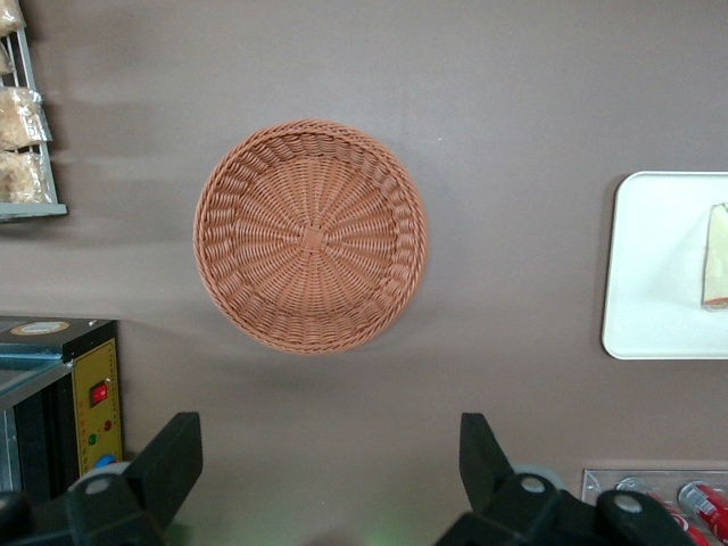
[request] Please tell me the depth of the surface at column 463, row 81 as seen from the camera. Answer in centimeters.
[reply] 57.4 cm
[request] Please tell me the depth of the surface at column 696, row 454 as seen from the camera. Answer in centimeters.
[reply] 67.0 cm
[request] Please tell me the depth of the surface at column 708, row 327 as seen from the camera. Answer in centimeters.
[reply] 63.5 cm
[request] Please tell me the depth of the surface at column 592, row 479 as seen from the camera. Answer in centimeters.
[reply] 67.4 cm
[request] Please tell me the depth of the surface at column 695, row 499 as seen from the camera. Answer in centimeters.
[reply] 65.5 cm
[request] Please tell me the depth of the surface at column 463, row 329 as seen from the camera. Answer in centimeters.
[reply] 63.1 cm
